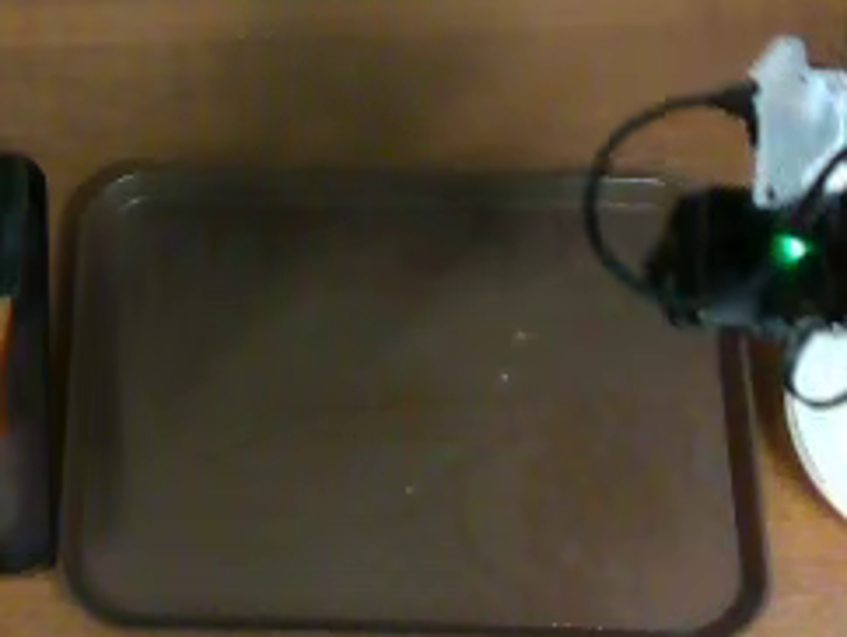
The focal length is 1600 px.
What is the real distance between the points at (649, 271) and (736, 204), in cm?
9.6
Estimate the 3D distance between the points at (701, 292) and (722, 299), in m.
0.010
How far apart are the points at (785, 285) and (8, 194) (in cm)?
37.9
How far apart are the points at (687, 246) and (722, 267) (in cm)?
2.6
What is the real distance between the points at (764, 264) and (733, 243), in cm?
1.8
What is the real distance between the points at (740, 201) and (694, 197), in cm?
2.0
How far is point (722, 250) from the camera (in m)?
0.737
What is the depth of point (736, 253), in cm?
73.9
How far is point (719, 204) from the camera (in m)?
0.737
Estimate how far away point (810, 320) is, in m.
0.748
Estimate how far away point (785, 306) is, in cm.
73.2
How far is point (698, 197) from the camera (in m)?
0.743
